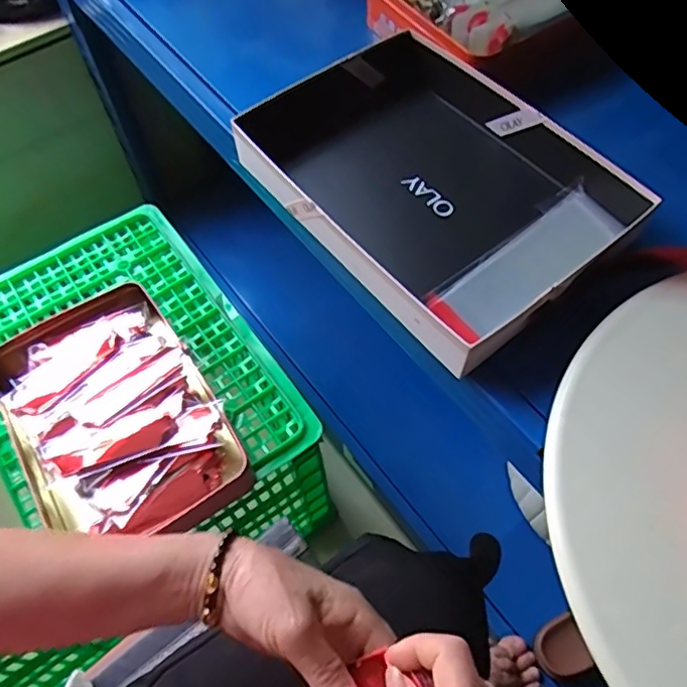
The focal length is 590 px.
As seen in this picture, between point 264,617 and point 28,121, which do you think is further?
point 28,121

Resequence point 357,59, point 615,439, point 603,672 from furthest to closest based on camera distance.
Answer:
point 357,59, point 615,439, point 603,672

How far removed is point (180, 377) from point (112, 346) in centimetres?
10.9

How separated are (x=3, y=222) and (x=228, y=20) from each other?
26.11 inches

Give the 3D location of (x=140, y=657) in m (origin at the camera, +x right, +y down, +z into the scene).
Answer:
(-0.172, 0.266, 0.500)

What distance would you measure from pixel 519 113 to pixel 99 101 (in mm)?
802

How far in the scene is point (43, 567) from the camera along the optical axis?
1.053 feet

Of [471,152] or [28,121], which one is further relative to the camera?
[28,121]

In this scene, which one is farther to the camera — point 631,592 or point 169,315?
point 169,315

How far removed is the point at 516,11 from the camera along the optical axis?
58.1 cm

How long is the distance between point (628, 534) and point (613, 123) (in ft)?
1.312

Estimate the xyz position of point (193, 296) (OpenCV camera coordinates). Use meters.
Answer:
(-0.200, -0.063, 0.789)

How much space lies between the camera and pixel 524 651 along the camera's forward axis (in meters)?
0.804

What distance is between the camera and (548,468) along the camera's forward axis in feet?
1.316

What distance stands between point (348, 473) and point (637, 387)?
2.013ft

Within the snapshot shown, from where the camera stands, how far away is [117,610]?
33.4 centimetres

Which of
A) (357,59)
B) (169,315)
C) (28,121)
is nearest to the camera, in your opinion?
(357,59)

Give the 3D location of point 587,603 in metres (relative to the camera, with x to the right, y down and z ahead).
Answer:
(0.154, 0.165, 0.372)

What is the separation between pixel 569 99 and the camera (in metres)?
0.581

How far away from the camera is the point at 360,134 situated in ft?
1.934

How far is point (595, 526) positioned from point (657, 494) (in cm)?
4.7

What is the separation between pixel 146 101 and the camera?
1.067 meters

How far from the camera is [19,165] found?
1.092 metres
